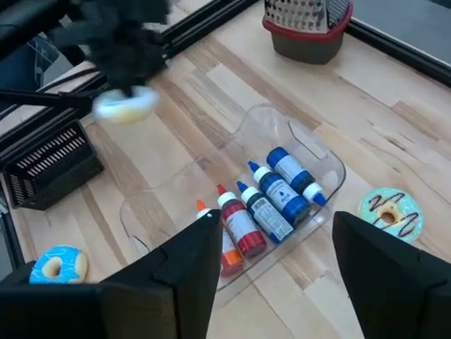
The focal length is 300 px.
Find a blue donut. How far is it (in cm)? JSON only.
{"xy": [60, 266], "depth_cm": 46.2}
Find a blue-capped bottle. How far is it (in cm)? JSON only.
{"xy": [282, 161], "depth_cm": 45.8}
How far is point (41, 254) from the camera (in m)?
0.501
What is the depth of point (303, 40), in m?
0.539
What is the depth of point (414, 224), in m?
0.385
